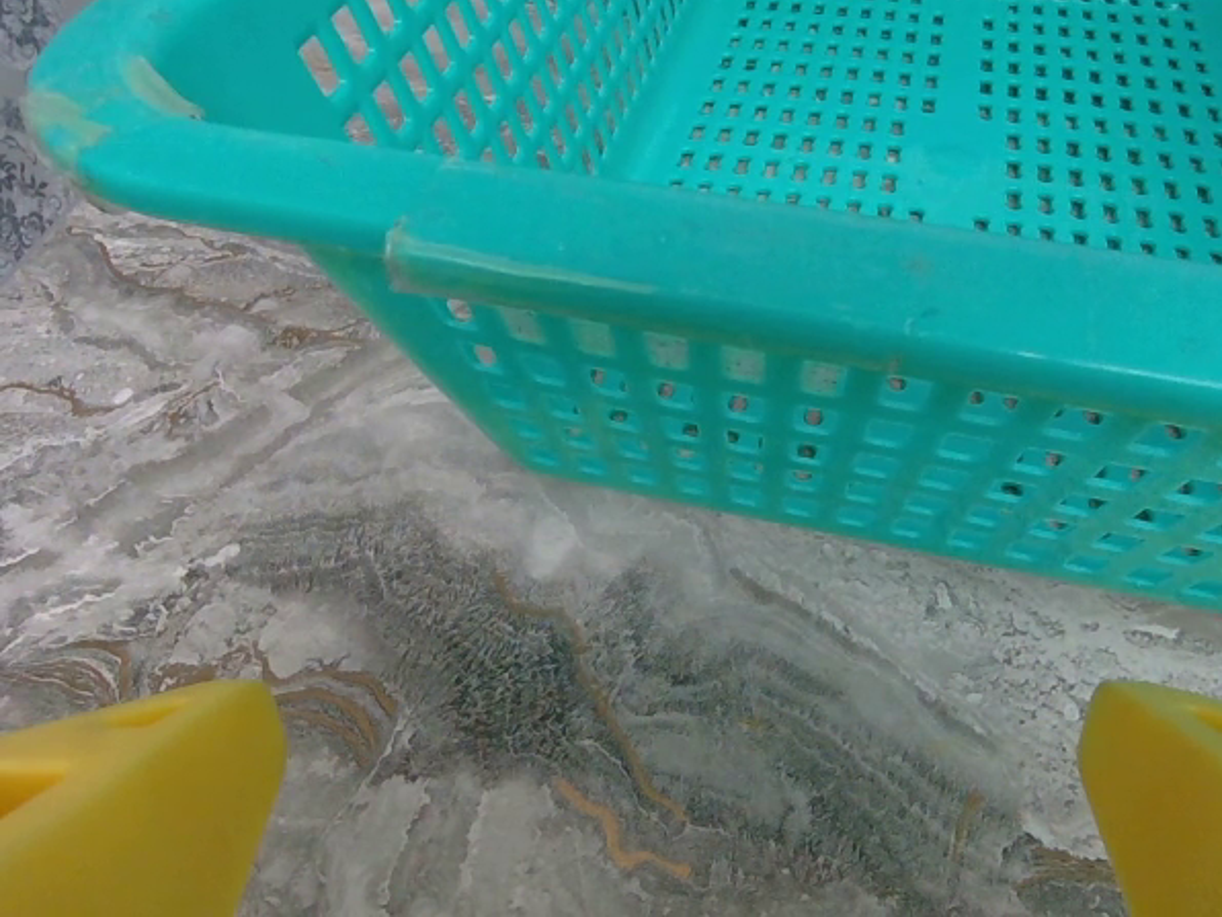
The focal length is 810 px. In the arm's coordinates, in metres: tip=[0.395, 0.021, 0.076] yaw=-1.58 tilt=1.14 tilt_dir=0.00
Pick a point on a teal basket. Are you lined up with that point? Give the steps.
Teal basket: pixel (821, 323)
Where the gripper would land if it went straight down: (686, 847)
Offset right in the picture ≈ 0.015 m
Offset up in the picture ≈ 0.023 m
Picture right, in the arm's axes = (cos(yaw), sin(yaw)) = (cos(-1.58), sin(-1.58)) = (-0.009, -1.000)
Picture up, in the arm's axes = (-sin(yaw), cos(yaw)) = (1.000, -0.009)
Move = offset right × picture right + offset up × picture up = 0.015 × (-0.009, -1.000) + 0.023 × (1.000, -0.009) = (0.023, -0.015) m
Goal = tip + move = (0.395, 0.021) + (0.023, -0.015) = (0.418, 0.006) m
Length of the move = √(0.023² + (-0.015)²) = 0.027 m
Lined up (within 0.02 m)? 0.027 ≥ 0.02, so no
